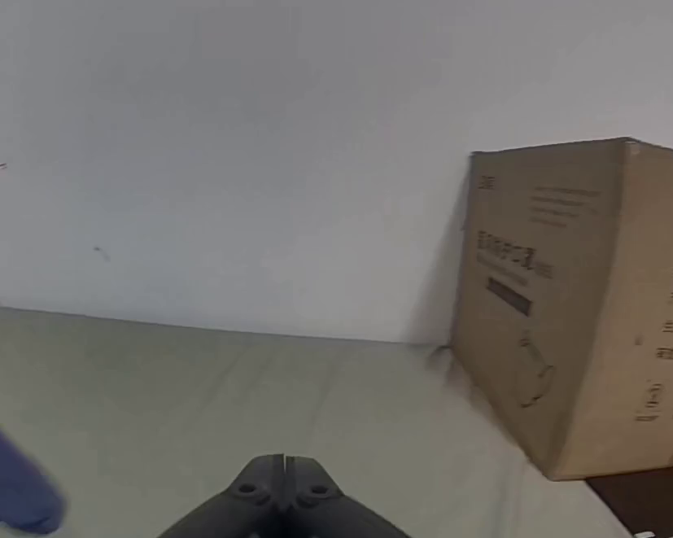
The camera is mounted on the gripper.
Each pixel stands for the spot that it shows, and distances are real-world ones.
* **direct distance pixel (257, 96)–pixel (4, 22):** 775 mm
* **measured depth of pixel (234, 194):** 1095 mm
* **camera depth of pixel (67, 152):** 1033 mm
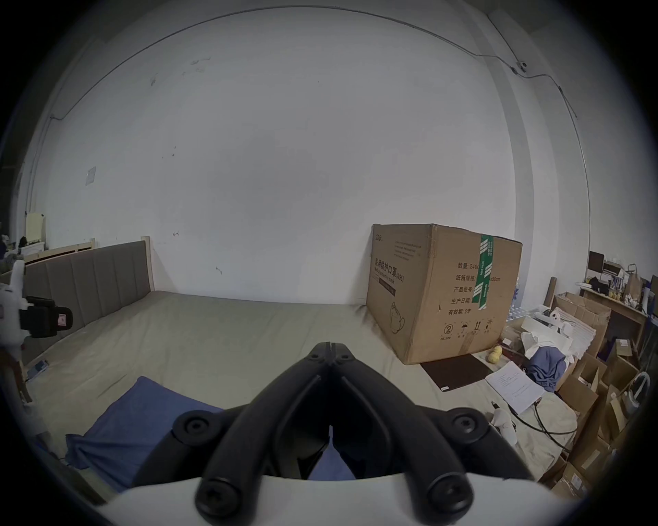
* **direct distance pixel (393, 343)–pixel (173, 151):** 1706 mm
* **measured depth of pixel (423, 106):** 985 mm
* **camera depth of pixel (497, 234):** 1221 mm
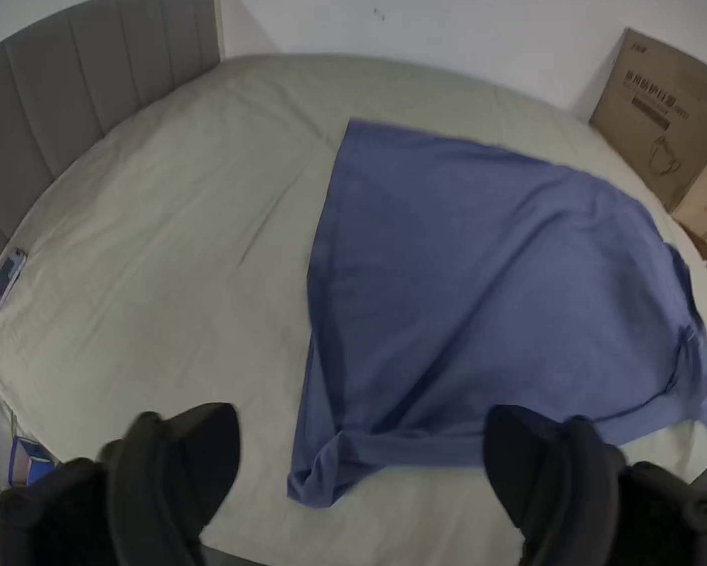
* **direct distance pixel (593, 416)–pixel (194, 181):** 499 mm
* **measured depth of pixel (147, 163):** 340 mm
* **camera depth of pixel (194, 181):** 312 mm
